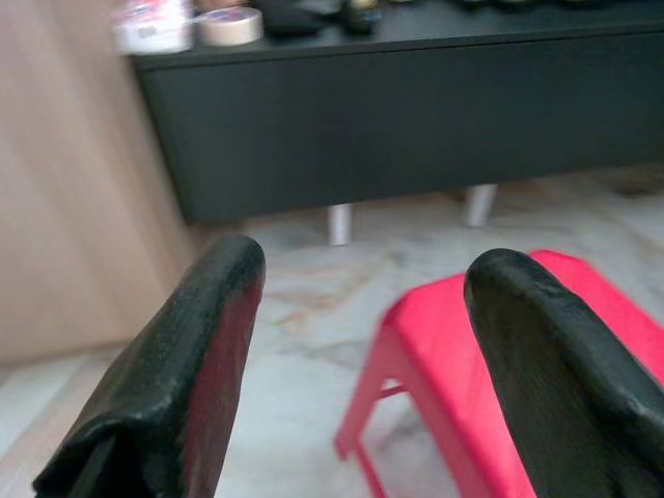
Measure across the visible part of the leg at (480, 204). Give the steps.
Actual size ≈ 6.8 cm
Opposite edges: (465, 202), (490, 206)
Apparent size = √((490 - 465)² + (206 - 202)²) = 25 px
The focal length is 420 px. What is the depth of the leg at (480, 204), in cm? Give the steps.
Depth = focal length · actual size / apparent size = 420 · 6.8 / 25 = 114.2 cm
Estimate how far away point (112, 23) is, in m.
0.62
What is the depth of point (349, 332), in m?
0.95
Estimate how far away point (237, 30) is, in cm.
70.0
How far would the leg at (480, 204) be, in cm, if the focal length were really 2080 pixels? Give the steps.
Depth = focal length · actual size / apparent size = 2080 · 6.8 / 25 = 565.8 cm
